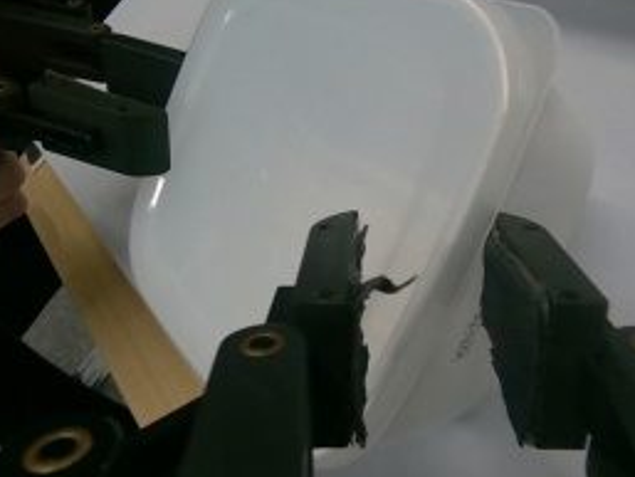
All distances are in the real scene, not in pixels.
Straight-line distance, point (189, 35) to point (569, 25): 256 millimeters.
Along the camera's viewing axis, point (626, 233) is 154 millimeters out.
Between the container at (327, 105) and point (512, 273), the distance is 80 millimeters.
Between point (349, 423) and point (626, 233), the distance is 121 millimeters.
The container at (327, 105) has a depth from the camera of 142 millimeters.
In camera coordinates, point (300, 33) has a depth of 151 millimeters.
